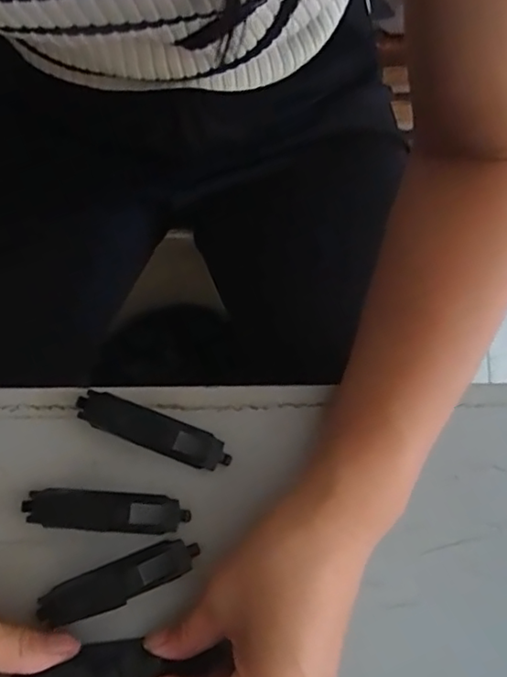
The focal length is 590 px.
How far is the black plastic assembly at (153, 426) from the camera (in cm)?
30.6
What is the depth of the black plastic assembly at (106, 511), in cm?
29.6
